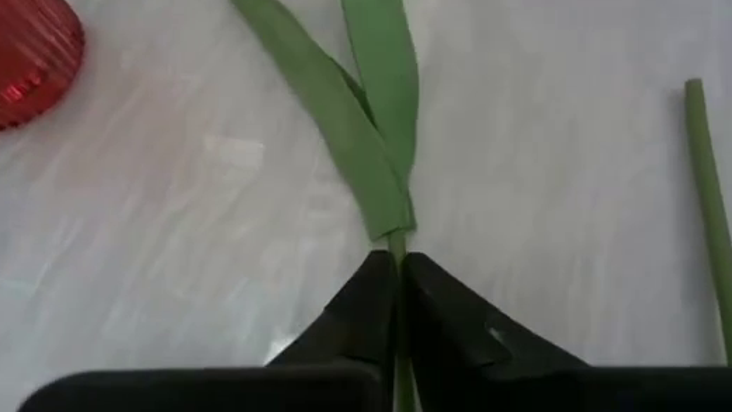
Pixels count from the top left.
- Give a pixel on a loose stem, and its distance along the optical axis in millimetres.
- 717,221, 112 mm
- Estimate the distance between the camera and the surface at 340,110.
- 123 mm
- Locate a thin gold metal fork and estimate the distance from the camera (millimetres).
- There isn't a thin gold metal fork in this view.
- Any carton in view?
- No
